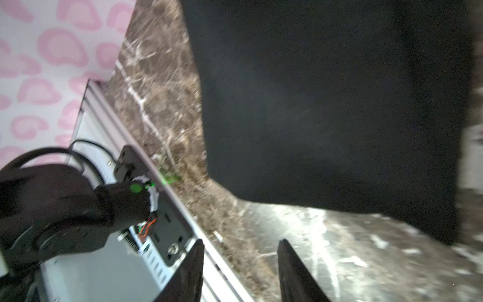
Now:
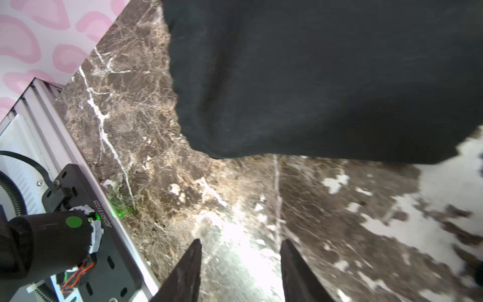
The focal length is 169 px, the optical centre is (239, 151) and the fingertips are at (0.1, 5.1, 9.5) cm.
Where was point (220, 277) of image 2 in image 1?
[254, 227]
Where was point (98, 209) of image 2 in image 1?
[152, 178]
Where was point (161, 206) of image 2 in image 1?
[198, 171]
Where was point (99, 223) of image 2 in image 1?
[154, 189]
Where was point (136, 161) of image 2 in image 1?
[173, 135]
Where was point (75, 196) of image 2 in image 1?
[134, 170]
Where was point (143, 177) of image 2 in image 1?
[180, 148]
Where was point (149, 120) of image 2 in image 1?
[177, 96]
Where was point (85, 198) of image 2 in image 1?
[142, 171]
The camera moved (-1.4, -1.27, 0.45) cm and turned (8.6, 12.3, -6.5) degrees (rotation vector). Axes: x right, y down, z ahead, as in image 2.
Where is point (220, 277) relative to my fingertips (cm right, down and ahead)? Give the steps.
In image 1: (254, 227)
Lens distortion: small, but non-square pixels can throw off triangulation
Depth by eye ~ 17.3 cm
Right of the camera ~ -2.0 cm
Down from the camera ~ 12.0 cm
From the fingertips = (right, down, depth) - fingertips = (-2.0, 12.0, 17.3) - (0.1, 5.1, 9.5) = (-2.1, 6.9, 7.8) cm
Between the fingers? no
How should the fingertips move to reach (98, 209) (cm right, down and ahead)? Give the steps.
In image 1: (152, 178)
Lens distortion: small, but non-square pixels can throw off triangulation
Depth by eye ~ 22.1 cm
Right of the camera ~ -18.4 cm
Down from the camera ~ 7.1 cm
From the fingertips = (right, down, depth) - fingertips = (-18.4, 7.1, 22.1) - (0.1, 5.1, 9.5) = (-18.5, 2.0, 12.6) cm
Between the fingers? no
